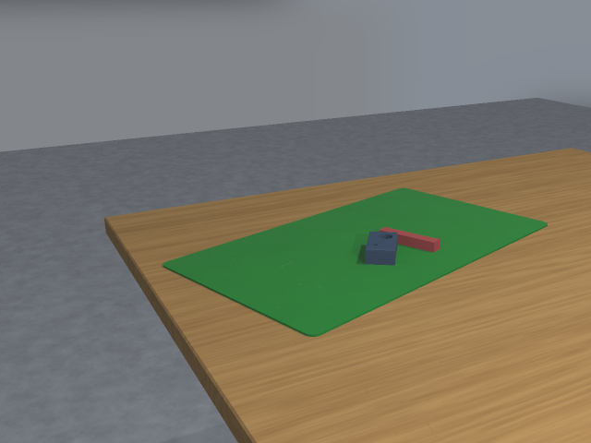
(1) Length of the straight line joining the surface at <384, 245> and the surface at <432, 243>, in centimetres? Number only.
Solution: 7.0
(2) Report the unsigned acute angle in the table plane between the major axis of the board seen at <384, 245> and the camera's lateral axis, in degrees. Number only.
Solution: 79
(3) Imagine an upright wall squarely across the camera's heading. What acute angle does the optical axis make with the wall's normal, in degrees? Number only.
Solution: 19
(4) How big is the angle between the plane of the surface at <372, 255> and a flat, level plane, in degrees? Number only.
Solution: 90
